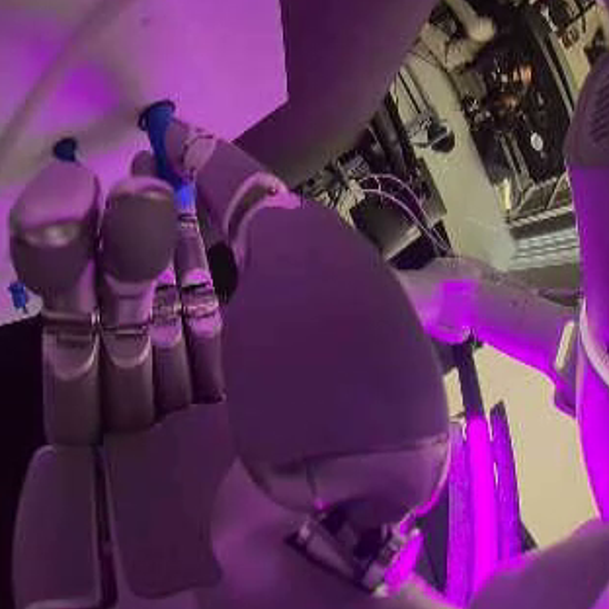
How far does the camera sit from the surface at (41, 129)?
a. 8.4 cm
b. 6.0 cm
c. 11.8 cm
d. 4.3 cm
b
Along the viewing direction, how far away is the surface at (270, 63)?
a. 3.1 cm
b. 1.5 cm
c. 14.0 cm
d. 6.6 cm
c
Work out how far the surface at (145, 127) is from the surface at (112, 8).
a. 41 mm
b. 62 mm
b
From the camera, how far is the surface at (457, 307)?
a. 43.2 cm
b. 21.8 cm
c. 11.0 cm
a
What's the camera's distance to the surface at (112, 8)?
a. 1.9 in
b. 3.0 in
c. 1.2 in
a
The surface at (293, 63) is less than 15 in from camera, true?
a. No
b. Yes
b
